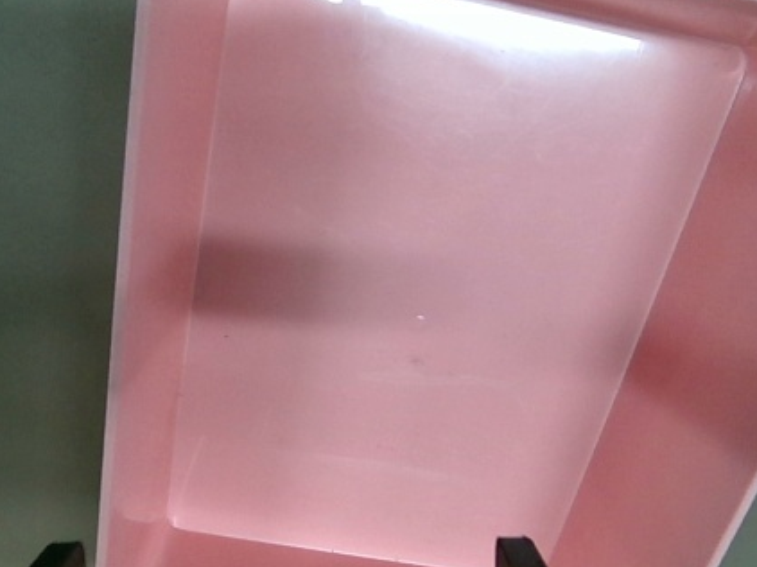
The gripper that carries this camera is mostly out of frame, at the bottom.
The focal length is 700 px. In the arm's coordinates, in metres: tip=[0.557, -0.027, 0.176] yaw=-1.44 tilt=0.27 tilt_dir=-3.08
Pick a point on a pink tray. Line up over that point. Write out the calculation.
Pink tray: at (510, 223)
Going straight down, the gripper lands at: (318, 280)
Gap right in the picture ~ 0.089 m
Gap up in the picture ~ 0.029 m
Picture right, in the arm's axes = (cos(yaw), sin(yaw)) = (cos(-1.44), sin(-1.44)) = (0.130, -0.991)
Picture up, in the arm's axes = (-sin(yaw), cos(yaw)) = (0.991, 0.130)
Move = gap right * picture right + gap up * picture up = 0.089 * (0.130, -0.991) + 0.029 * (0.991, 0.130) = (0.040, -0.084) m
Goal = tip + move = (0.557, -0.027) + (0.040, -0.084) = (0.597, -0.111) m
Distance to move = sqrt(0.040**2 + (-0.084)**2) = 0.093 m
Already lined up (within 0.02 m)? 0.093 >= 0.02, so no
